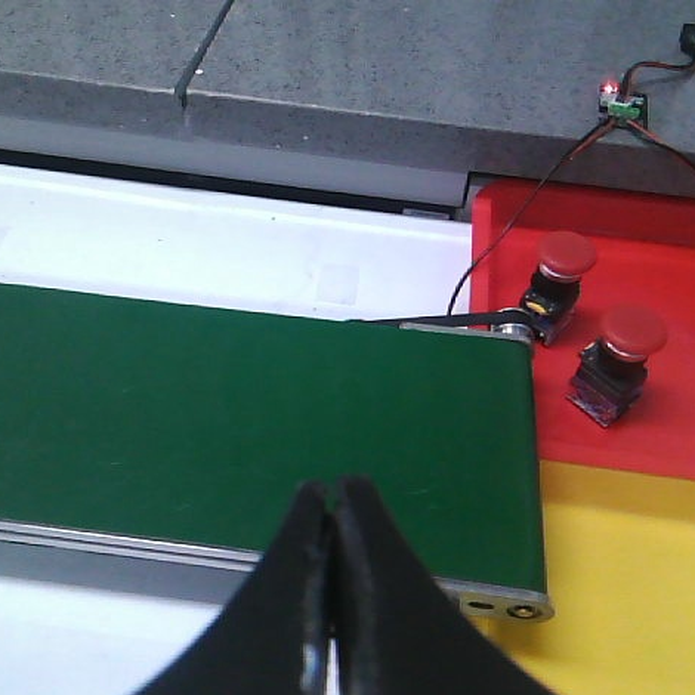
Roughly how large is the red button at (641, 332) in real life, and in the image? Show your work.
Actual size ~ 3.6 cm
Edges: (601, 332), (666, 332)
Size in the image = 666 - 601 = 65 px
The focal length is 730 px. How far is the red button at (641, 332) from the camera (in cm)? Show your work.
Depth = focal length * actual size / size in the image = 730 * 3.6 / 65 = 40.4 cm
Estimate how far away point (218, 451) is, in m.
0.373
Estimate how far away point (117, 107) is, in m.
0.554
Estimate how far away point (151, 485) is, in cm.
35.9
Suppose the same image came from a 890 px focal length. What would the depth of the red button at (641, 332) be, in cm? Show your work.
Depth = focal length * actual size / size in the image = 890 * 3.6 / 65 = 49.3 cm
